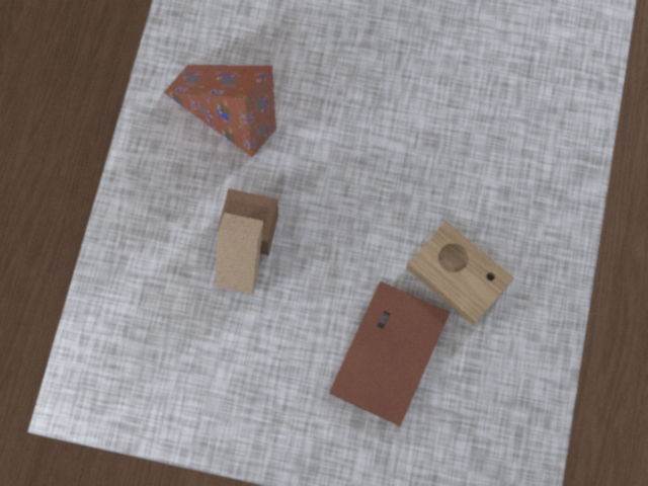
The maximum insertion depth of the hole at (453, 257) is 1.1 centimeters.
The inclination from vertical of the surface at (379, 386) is 90°.
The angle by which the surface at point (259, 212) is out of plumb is 90°.
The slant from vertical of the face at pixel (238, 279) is 24°.
